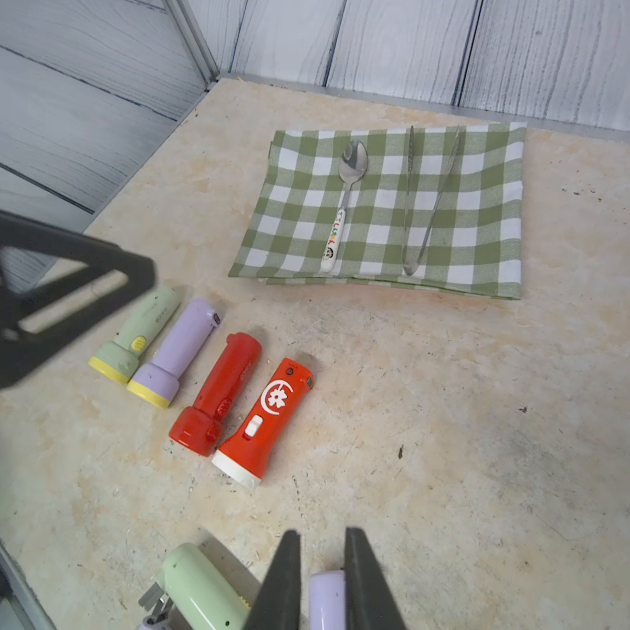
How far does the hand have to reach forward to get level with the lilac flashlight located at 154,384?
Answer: 9.5 inches.
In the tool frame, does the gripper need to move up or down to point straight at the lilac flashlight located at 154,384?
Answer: Move the gripper down.
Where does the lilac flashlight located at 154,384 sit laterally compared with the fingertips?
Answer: Roughly 7.1 inches to the left.
